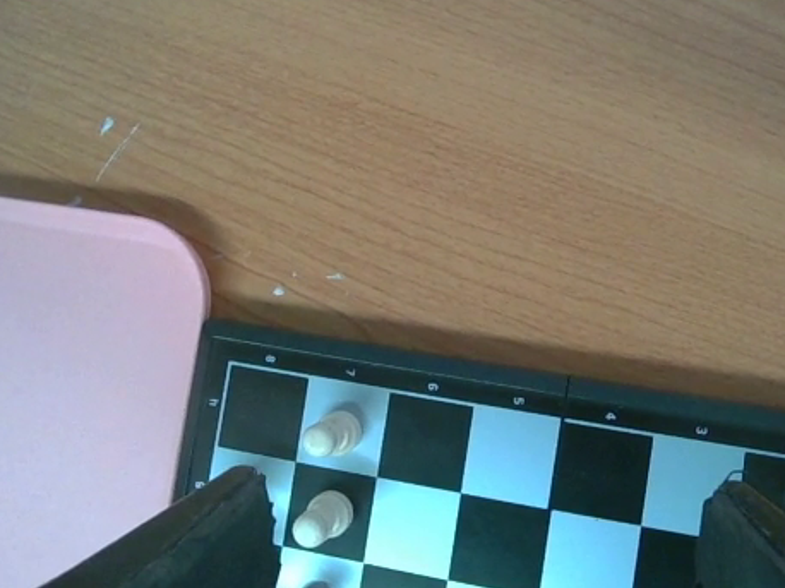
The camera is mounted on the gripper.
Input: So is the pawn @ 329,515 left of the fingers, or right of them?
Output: left
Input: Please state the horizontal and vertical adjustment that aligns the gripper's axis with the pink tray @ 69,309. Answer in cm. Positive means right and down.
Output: [-17.9, 6.3]
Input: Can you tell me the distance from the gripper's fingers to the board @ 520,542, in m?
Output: 0.157
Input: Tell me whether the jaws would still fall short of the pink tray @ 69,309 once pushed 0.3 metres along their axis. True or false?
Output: False.
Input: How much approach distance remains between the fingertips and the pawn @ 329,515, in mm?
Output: 102
